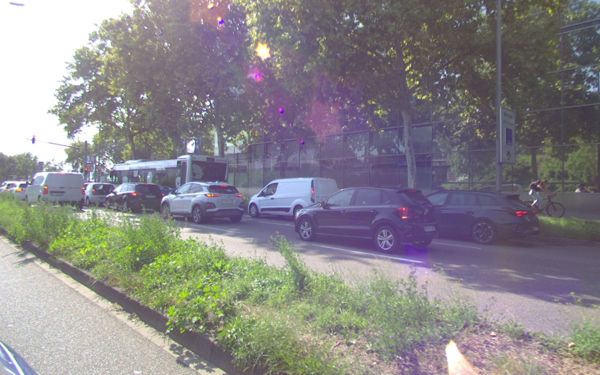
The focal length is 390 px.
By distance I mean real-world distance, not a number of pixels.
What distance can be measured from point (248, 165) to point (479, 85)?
2811 centimetres

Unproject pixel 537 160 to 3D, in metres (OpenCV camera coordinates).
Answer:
(13.05, -1.44, 20.51)

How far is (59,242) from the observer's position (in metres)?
7.78

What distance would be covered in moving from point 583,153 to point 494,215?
13421mm

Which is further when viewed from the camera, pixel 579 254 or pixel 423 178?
pixel 423 178

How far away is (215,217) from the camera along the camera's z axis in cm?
1422

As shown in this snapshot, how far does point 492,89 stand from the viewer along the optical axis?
14.5 m

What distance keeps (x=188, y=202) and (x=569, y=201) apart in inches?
742

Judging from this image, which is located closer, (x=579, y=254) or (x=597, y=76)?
(x=579, y=254)

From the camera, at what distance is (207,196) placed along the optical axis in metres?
13.9

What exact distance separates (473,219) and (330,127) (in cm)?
1118

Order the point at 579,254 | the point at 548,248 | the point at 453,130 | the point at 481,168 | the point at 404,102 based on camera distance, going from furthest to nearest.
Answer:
the point at 481,168, the point at 453,130, the point at 404,102, the point at 548,248, the point at 579,254

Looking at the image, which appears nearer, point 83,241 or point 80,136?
point 83,241

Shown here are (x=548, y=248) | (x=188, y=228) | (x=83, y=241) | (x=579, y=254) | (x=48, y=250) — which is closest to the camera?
(x=48, y=250)

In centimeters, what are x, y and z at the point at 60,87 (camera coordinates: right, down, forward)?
(-2082, -851, 3479)

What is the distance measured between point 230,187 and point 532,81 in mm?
13902

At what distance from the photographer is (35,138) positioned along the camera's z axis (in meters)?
40.4

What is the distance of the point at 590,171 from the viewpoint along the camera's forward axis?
61.8 feet

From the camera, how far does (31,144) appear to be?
40.3 meters

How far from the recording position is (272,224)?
15320 millimetres

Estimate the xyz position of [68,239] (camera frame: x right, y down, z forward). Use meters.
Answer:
(-4.17, 0.91, 7.29)

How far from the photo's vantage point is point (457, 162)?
178 feet

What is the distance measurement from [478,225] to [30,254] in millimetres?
10447
